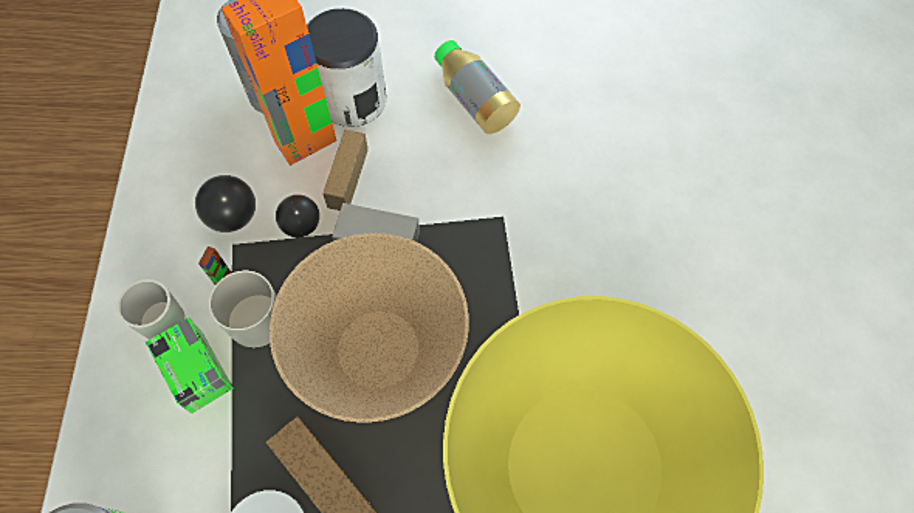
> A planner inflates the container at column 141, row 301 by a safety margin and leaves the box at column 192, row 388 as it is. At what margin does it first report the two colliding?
0.7 centimetres.
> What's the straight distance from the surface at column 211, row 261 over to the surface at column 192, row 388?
11.5 centimetres.
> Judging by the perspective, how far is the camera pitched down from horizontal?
67 degrees.
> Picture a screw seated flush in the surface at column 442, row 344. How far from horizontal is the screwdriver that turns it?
29 degrees.
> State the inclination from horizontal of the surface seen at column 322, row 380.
61 degrees.
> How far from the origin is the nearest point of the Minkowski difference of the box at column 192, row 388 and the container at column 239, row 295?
1.9 centimetres.
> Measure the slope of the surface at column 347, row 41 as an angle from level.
0 degrees.
